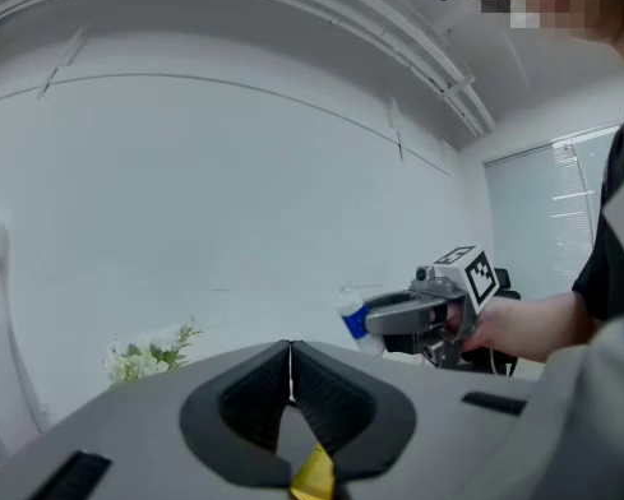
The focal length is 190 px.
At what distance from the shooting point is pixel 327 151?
1.061m

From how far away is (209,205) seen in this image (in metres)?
0.747

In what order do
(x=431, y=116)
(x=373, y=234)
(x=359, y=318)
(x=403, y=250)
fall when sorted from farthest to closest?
(x=431, y=116) → (x=403, y=250) → (x=373, y=234) → (x=359, y=318)

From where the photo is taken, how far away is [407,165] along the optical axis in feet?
4.751

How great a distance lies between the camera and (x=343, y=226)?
1084 mm

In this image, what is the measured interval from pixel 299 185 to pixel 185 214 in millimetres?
566

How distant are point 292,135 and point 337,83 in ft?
2.491

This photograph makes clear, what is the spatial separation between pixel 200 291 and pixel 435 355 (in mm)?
801

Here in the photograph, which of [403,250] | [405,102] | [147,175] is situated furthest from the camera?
[405,102]

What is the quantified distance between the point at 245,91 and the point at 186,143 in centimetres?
46.6

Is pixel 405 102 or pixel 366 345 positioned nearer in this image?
pixel 366 345

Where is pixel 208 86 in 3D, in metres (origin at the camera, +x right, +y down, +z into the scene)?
(-0.514, -0.879, 0.738)

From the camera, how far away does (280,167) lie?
0.912m

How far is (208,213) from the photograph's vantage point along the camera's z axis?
2.438ft

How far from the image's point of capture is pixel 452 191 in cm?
184.5

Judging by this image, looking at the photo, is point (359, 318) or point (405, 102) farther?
point (405, 102)

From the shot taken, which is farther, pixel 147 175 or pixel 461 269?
pixel 147 175

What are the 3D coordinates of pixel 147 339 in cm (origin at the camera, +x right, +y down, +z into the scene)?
(-26.6, 15.2, 23.1)

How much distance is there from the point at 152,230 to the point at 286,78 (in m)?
1.201

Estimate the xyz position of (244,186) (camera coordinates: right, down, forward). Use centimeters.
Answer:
(-30.6, -29.4, 82.3)

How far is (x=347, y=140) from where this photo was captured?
45.06 inches

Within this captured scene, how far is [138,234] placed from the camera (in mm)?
597

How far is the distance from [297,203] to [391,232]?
2.285ft
